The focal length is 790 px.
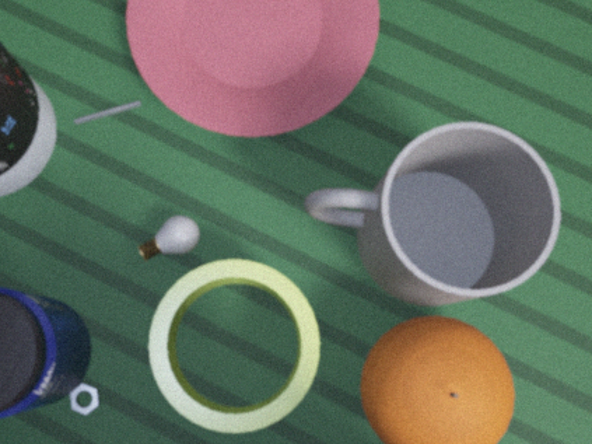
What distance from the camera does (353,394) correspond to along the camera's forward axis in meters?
0.49

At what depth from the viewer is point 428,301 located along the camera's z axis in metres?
0.46

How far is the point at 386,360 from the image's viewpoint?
43.4 cm

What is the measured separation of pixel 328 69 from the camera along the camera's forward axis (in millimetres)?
510

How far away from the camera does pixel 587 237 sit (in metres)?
0.51

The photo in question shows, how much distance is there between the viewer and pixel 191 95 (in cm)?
50.3

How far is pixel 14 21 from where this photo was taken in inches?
20.39
